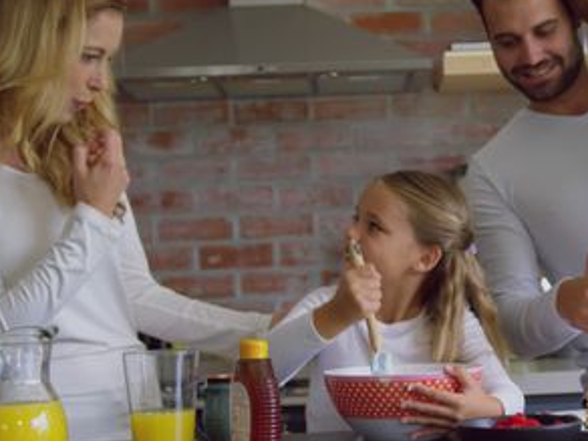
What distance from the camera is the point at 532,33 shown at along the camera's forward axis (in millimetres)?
1978

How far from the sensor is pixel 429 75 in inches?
151

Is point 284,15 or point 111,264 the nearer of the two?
point 111,264

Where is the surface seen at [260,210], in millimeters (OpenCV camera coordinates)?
(-96, -30, 3971)

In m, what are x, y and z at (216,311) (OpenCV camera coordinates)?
(-0.13, 0.15, 2.29)

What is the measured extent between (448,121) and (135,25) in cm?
96

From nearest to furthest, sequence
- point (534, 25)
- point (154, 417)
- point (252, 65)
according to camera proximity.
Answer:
1. point (154, 417)
2. point (534, 25)
3. point (252, 65)

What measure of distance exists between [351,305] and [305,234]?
223 centimetres

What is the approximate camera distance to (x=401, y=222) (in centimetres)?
218

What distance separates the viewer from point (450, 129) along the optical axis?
12.9ft

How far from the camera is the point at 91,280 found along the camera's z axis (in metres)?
2.13

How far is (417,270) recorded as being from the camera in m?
2.15

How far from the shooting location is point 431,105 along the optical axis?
395 centimetres

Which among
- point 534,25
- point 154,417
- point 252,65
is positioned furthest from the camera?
point 252,65

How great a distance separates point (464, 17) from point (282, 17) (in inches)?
22.2

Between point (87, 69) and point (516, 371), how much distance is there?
157 centimetres

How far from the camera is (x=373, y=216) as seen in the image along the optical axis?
2204 mm

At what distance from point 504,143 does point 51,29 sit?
0.71 m

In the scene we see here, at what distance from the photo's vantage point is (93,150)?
210 cm

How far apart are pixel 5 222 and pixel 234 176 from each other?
1.93 metres

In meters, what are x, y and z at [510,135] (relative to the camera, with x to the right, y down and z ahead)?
(0.34, -0.13, 2.09)

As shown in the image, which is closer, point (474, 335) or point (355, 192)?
point (474, 335)

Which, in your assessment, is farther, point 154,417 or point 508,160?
point 508,160
